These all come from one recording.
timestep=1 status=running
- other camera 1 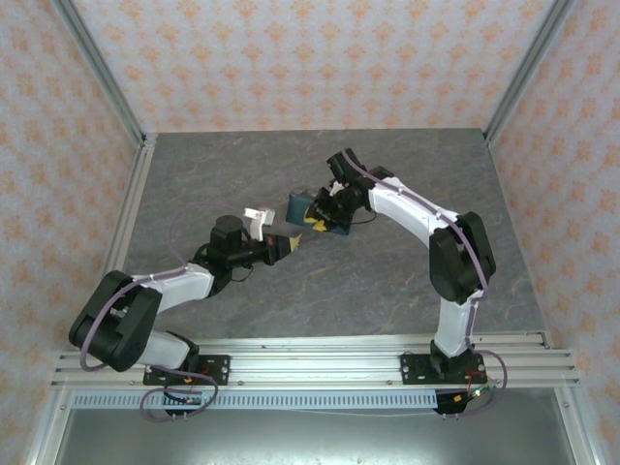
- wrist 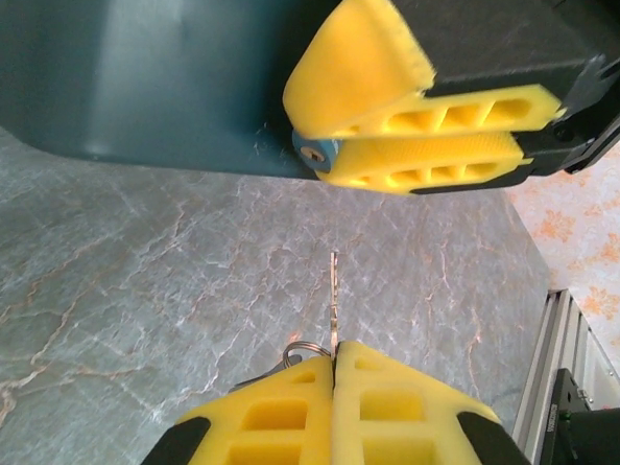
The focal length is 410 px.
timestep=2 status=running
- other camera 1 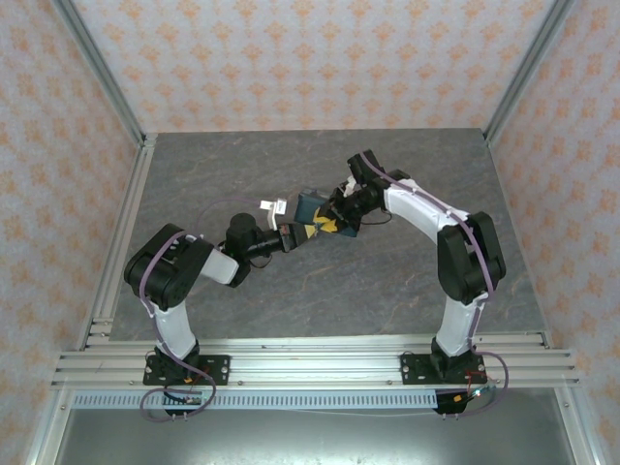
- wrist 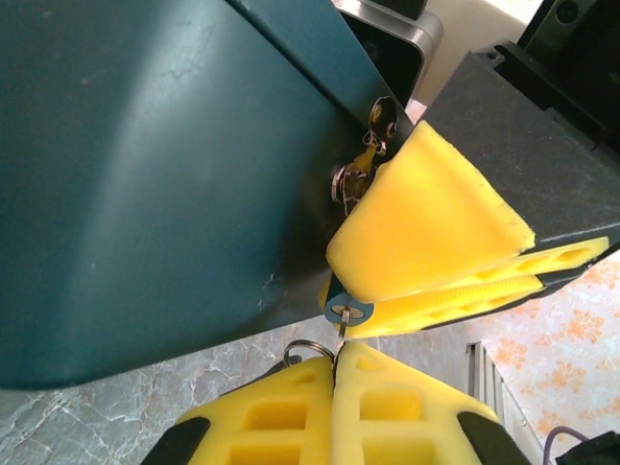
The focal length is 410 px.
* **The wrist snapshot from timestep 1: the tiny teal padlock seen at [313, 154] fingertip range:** 60 millimeters
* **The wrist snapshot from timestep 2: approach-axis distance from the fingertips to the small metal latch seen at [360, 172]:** 26 millimeters
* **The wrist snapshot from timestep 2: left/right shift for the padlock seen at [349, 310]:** 3 millimeters to the right
